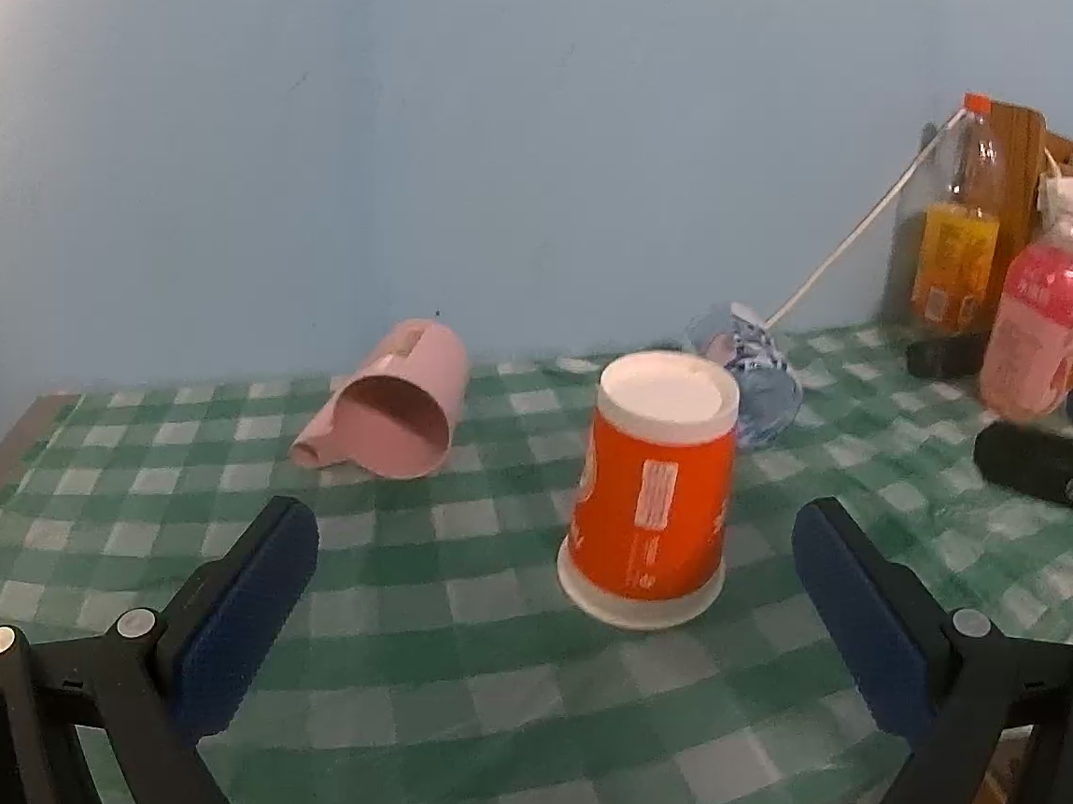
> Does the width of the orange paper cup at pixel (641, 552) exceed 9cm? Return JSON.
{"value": false}
